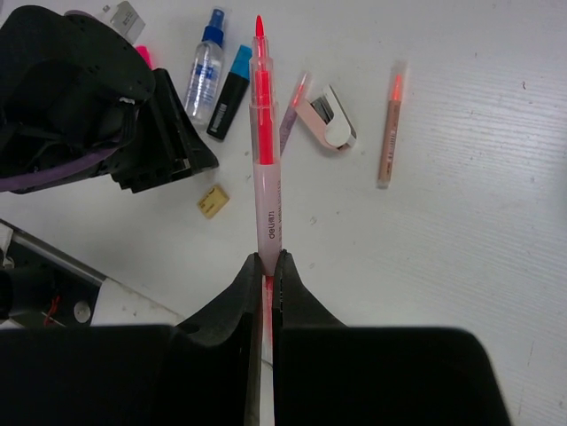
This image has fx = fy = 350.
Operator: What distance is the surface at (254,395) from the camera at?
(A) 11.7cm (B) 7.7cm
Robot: (B)
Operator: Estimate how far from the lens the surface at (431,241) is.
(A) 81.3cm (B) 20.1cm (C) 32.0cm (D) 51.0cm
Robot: (C)
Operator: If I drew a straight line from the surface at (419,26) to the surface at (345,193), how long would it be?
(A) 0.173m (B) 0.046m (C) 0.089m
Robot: (A)
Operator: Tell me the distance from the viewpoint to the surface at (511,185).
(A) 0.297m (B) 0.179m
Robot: (A)
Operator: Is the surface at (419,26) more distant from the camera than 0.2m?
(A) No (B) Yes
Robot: (B)
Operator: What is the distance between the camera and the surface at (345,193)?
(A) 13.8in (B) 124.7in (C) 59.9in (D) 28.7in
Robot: (A)
